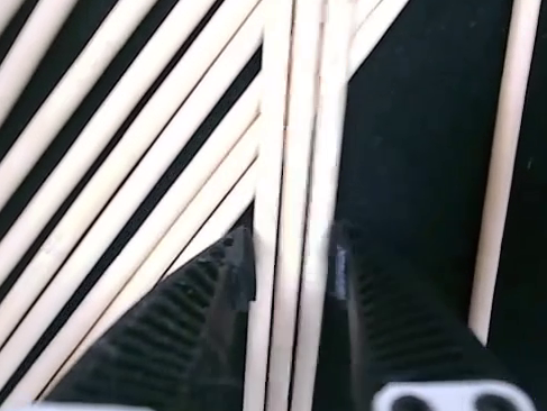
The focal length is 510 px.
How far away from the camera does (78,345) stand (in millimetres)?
141

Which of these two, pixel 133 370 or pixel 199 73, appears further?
pixel 199 73

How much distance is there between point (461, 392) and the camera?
0.260 ft

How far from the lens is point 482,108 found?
126 millimetres

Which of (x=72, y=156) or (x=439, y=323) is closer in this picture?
(x=439, y=323)

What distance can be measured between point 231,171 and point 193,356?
1.98 inches

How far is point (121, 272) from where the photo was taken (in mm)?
136

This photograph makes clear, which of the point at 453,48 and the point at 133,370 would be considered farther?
the point at 453,48

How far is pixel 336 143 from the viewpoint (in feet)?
0.41

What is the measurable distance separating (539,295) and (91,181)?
125mm

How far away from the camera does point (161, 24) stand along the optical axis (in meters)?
0.12

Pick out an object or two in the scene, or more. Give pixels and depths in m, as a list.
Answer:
- wooden chopsticks (295,83): 0.119 m

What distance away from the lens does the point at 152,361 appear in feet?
0.31

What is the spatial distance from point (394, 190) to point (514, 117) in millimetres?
36

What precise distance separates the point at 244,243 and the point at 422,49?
0.07 meters

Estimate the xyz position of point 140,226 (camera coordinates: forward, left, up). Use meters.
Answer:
(0.134, 0.034, -0.005)

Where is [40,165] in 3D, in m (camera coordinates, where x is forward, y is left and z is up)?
(0.128, 0.056, 0.010)

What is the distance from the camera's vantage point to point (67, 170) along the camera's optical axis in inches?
5.01
